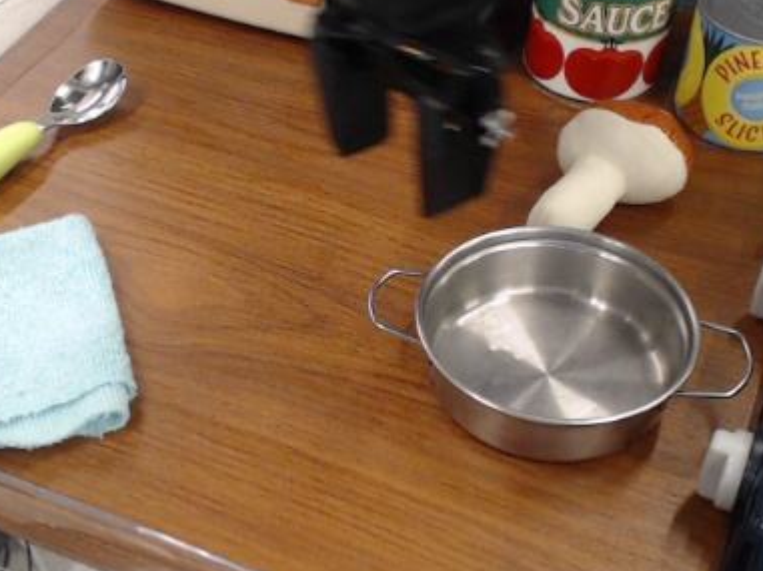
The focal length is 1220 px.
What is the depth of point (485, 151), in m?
0.425
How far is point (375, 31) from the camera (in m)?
0.412
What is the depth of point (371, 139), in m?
0.478
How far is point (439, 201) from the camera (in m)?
0.423
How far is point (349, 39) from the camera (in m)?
0.446
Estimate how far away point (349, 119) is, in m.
0.466
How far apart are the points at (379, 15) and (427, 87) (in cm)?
2.9
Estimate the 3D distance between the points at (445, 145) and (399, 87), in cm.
3.8
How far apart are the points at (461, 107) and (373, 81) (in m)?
0.072
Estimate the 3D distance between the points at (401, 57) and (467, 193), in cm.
5.3
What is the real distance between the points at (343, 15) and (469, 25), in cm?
5.9
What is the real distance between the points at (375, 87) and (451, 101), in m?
0.075
